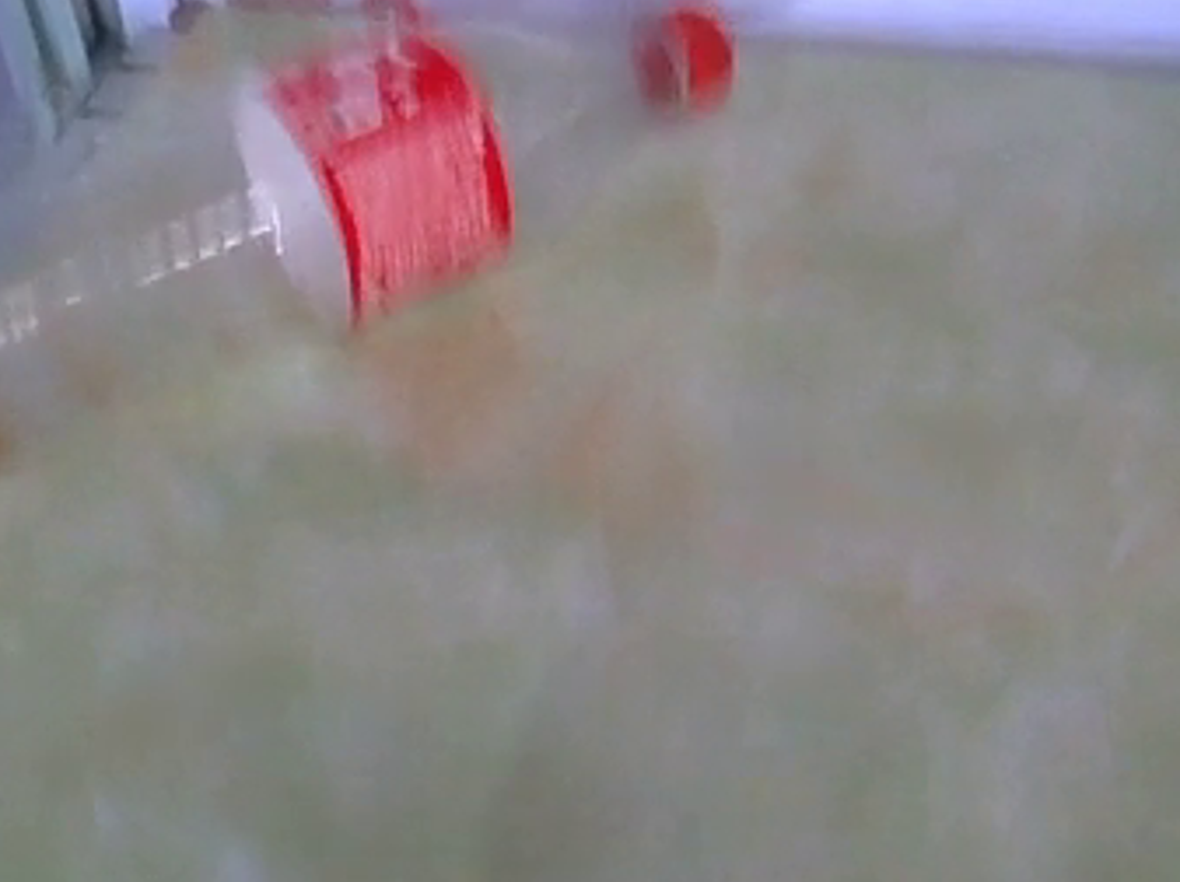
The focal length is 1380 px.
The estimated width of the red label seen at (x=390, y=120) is 0.044 meters.
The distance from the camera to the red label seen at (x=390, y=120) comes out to 0.321 meters.
